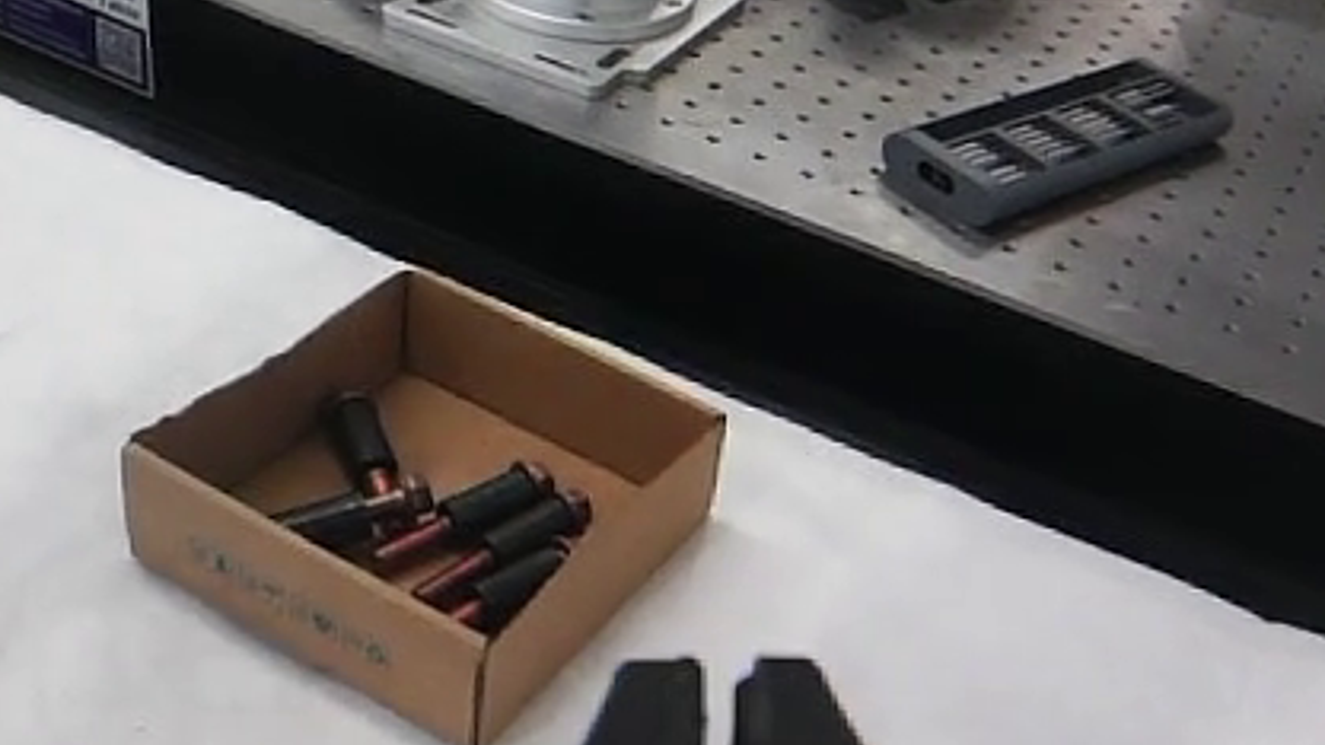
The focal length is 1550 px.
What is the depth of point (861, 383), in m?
0.725
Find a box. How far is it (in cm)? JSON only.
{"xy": [300, 577], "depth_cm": 49.5}
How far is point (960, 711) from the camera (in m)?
0.540
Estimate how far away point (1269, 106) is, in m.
0.889
